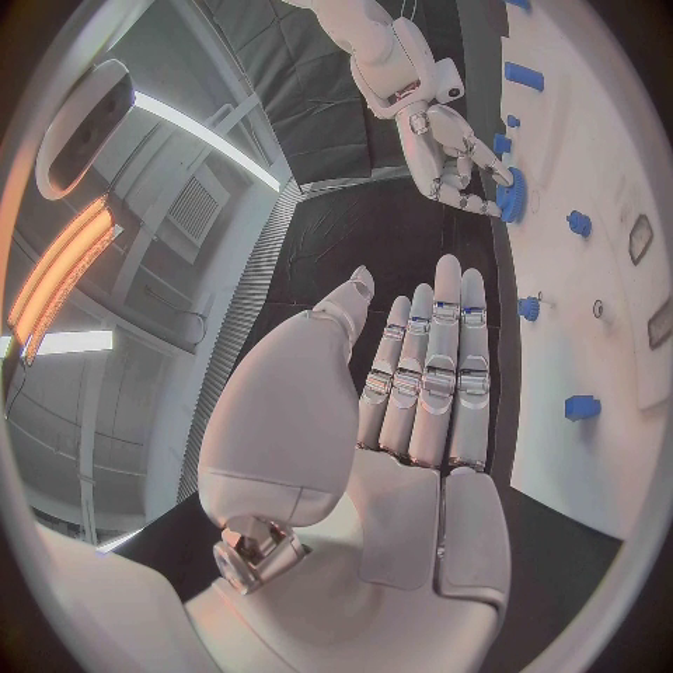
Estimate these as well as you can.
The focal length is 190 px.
- What's the straight distance from the point at 198,275 over to the point at 218,293 (feet)? Return JSON.
- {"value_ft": 1.0}
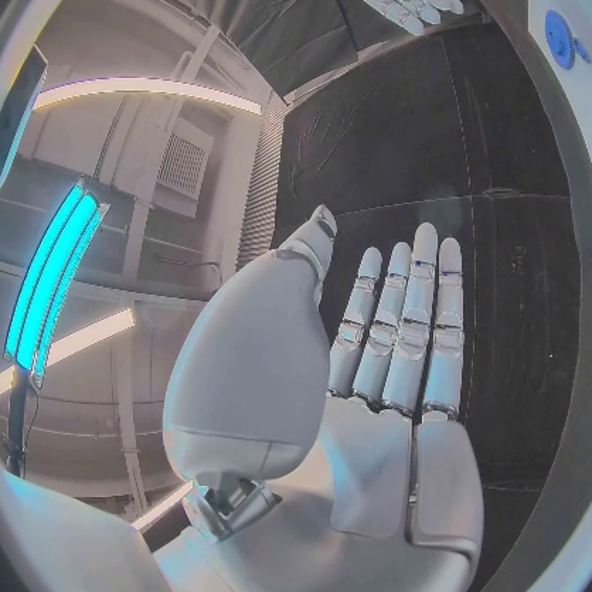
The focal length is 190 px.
- What's the straight distance from the point at 452,121 over to the point at 291,119 (feet)? Return JSON.
- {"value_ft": 3.5}
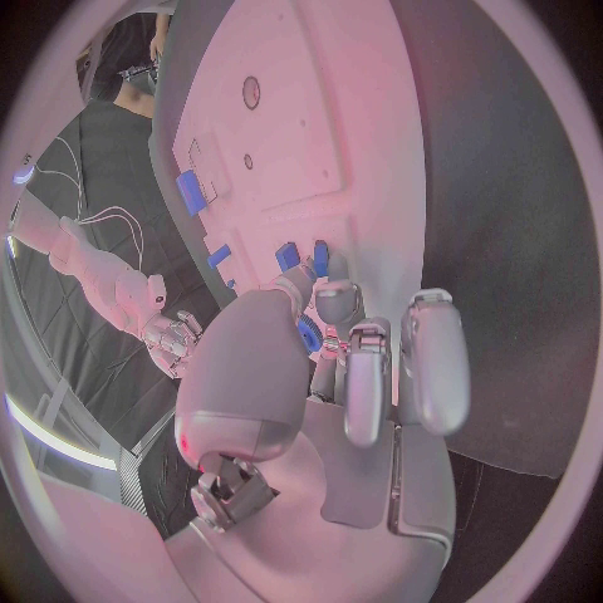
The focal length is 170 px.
- What's the straight distance from the point at 211,271 over to the point at 342,199 (feet)? Return JSON.
- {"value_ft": 1.6}
